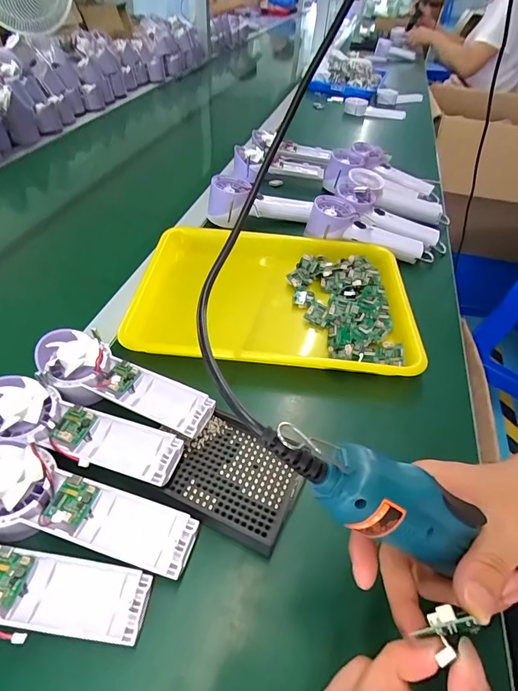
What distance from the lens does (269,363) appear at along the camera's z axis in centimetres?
42.2

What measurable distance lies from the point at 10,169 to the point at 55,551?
769 millimetres

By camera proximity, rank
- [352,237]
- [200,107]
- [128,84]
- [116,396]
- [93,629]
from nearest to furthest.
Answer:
[93,629]
[116,396]
[352,237]
[128,84]
[200,107]

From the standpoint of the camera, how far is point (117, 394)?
0.348 m

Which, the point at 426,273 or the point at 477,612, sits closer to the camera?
the point at 477,612

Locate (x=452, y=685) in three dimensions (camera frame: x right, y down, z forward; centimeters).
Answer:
(8.2, 14.4, 16.4)

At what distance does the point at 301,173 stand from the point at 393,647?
0.714 m

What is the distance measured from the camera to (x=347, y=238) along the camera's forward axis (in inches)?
22.49

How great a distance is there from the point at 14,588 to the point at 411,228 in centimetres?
64.0

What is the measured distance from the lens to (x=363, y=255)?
1.848ft

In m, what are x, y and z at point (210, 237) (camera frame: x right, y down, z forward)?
(-0.070, -0.155, 0.558)

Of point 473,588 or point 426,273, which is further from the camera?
point 426,273

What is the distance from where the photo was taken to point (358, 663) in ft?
0.630

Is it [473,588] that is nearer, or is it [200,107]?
[473,588]

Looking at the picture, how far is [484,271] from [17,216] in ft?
4.899

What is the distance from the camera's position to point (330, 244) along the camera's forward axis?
0.559 metres

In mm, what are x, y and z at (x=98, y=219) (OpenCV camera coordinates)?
(-640, -500, 1543)

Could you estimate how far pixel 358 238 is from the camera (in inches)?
22.44

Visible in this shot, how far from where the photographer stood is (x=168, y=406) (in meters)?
0.349

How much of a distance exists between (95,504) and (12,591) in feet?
0.225

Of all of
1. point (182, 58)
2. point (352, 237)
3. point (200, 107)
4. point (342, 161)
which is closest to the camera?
point (352, 237)

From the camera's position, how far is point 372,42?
1.429 meters

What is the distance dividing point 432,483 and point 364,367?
218mm
